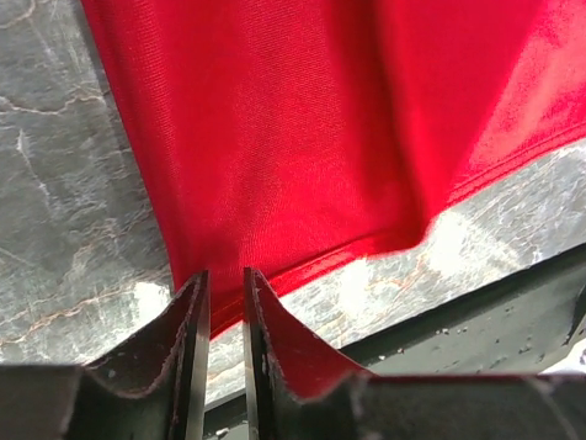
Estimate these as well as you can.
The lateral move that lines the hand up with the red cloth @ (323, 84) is 28 millimeters to the right.
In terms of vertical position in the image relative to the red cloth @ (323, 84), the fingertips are further down.
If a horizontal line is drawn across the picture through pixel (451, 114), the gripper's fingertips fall below it.
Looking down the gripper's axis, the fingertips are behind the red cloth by 34 millimeters.
